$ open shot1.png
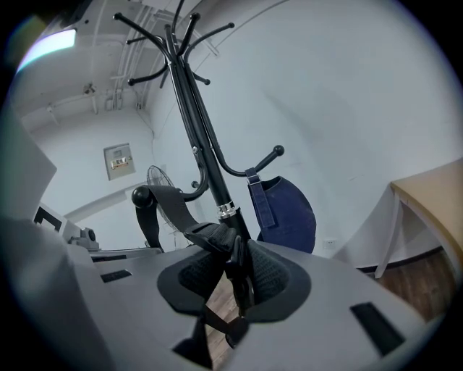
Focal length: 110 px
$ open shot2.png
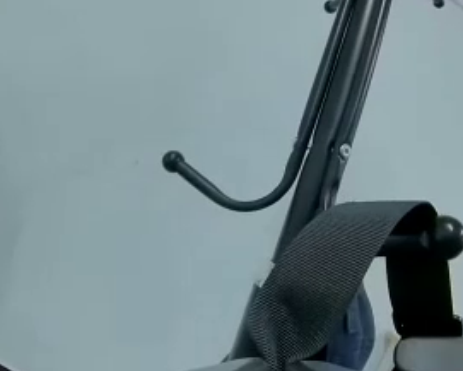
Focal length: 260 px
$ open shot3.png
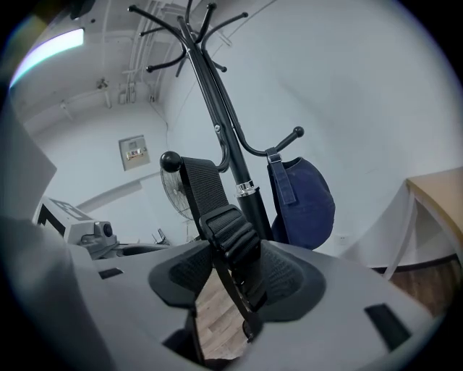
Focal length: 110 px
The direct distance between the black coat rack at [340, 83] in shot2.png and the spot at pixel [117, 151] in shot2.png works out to 75.3cm.
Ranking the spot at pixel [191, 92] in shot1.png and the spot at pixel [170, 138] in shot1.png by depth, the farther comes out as the spot at pixel [170, 138] in shot1.png.
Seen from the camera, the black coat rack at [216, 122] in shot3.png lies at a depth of 18.3cm.
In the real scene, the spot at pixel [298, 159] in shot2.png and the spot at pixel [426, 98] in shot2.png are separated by 95.1cm, point to point.
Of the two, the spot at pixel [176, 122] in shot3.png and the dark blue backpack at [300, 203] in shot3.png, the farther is the spot at pixel [176, 122] in shot3.png.
